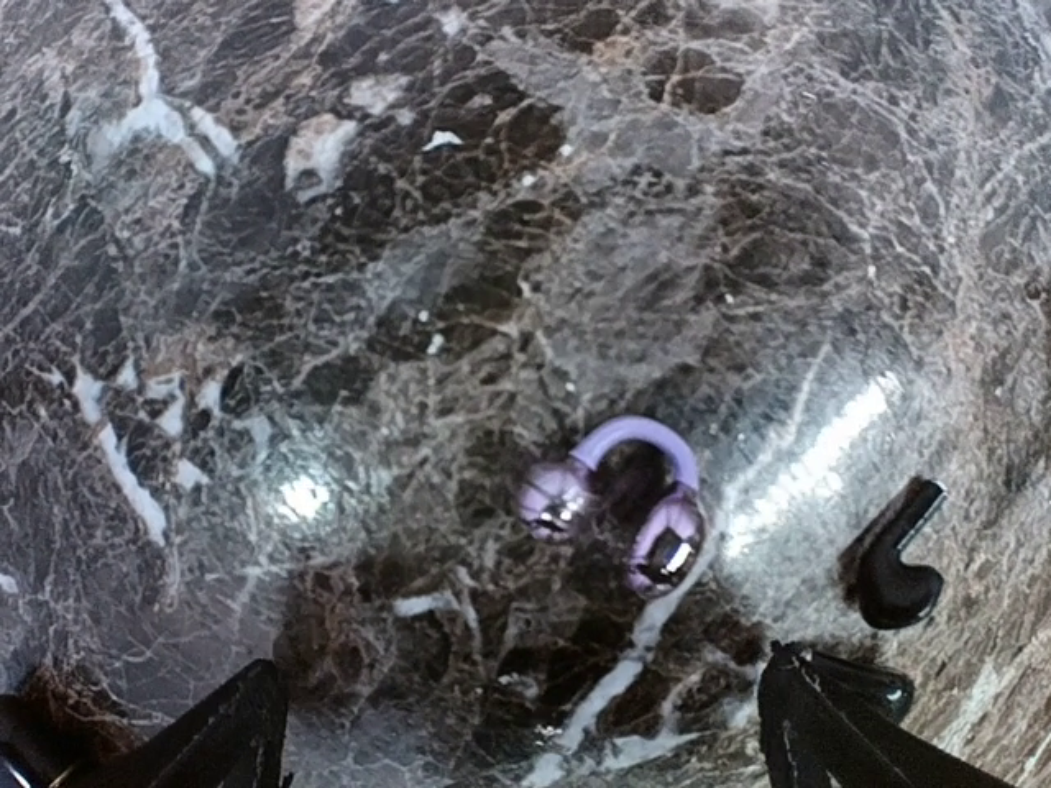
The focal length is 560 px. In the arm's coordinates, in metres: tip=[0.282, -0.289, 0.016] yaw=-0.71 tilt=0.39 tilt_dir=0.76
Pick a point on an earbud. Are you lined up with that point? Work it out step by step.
Earbud: at (555, 493)
Going straight down, the gripper lands at: (524, 684)
Offset right in the picture ≈ 0.006 m
Offset up in the picture ≈ 0.037 m
Picture right, in the arm's axes = (cos(yaw), sin(yaw)) = (cos(-0.71), sin(-0.71)) = (0.758, -0.652)
Picture up, in the arm's axes = (-sin(yaw), cos(yaw)) = (0.652, 0.758)
Move = offset right × picture right + offset up × picture up = 0.006 × (0.758, -0.652) + 0.037 × (0.652, 0.758) = (0.029, 0.024) m
New position = tip + move = (0.282, -0.289) + (0.029, 0.024) = (0.311, -0.265) m
Length of the move = √(0.029² + 0.024²) = 0.038 m
Lined up (within 0.02 m)? 0.038 ≥ 0.02, so no
